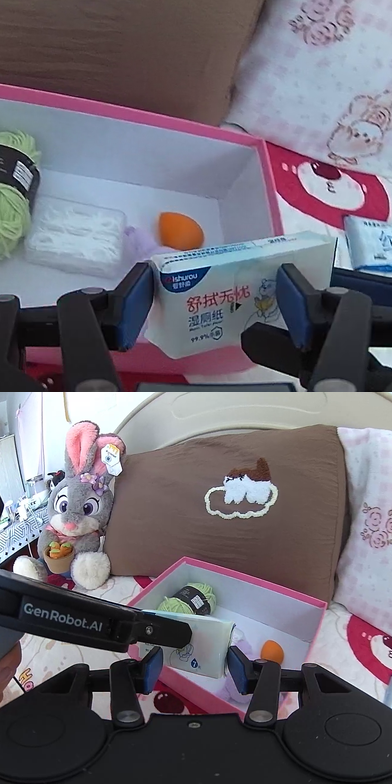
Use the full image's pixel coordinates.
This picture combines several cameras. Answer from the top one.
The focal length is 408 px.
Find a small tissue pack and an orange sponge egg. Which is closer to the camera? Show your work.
Small tissue pack: at (383, 248), depth: about 49.4 cm
Orange sponge egg: at (181, 230), depth: about 38.7 cm
Compare the depths: 38.7 < 49.4
Closer: orange sponge egg
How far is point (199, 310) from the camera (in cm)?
14.0
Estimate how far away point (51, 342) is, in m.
0.09
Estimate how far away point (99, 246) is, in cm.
34.8
